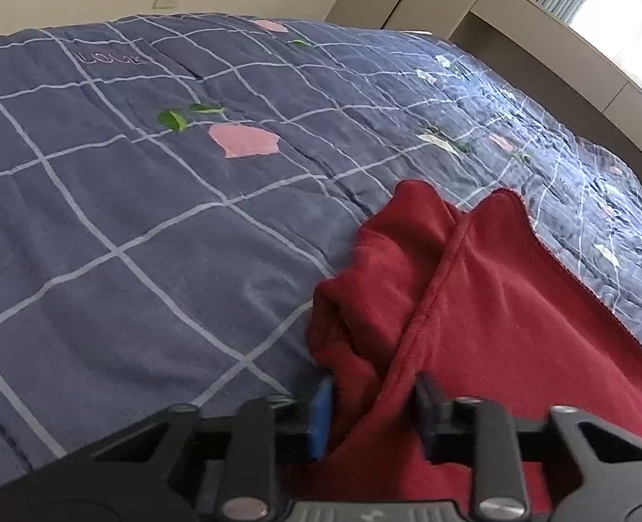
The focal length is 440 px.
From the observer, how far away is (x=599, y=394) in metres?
0.209

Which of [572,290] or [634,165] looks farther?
[634,165]

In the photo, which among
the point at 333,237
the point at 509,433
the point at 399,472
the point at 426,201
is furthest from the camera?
the point at 426,201

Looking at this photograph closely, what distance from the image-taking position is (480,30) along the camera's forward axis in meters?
1.701

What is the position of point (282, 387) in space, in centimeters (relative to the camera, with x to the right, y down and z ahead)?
(-1.4, 4.5, 15.3)

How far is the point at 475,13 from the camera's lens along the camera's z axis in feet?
5.047

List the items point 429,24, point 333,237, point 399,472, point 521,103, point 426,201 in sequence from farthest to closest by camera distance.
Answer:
point 429,24 → point 521,103 → point 426,201 → point 333,237 → point 399,472

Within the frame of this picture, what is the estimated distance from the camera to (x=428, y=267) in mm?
223

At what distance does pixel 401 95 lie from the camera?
0.486m

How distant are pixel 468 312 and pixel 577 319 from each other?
0.428 feet

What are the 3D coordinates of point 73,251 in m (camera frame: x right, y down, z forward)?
(-0.097, -0.005, 0.152)

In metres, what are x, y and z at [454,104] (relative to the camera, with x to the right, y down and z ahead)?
(0.197, -0.240, 0.616)

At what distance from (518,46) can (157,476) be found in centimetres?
205.6

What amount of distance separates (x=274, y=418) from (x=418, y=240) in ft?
0.537

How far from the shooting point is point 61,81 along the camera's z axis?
0.220m

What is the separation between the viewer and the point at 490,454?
0.073 meters

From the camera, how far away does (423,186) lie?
0.268m

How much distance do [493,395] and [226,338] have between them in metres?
0.117

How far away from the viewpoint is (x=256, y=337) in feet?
0.537

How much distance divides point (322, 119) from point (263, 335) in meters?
0.225

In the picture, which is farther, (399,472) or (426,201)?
(426,201)

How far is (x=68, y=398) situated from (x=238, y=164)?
0.161 metres

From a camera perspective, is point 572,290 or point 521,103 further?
point 521,103
